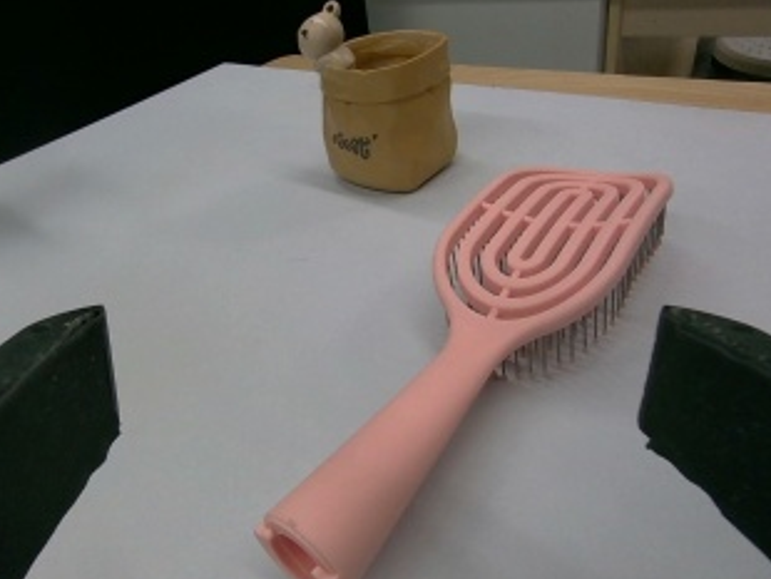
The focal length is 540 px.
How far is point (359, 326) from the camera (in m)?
0.24
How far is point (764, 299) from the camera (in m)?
0.20
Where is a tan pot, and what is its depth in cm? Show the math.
Position in the image: (389, 108)
Endpoints: (325, 114), (452, 108)
Size in pixels = √((452 − 325)² + (114 − 108)²) = 127 px
True size ≈ 7.5 cm
Depth = focal length × true size / size in pixels = 540 × 7.5 / 127 = 31.9 cm
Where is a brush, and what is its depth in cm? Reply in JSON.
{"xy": [550, 242], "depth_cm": 20.9}
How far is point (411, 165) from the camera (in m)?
0.32
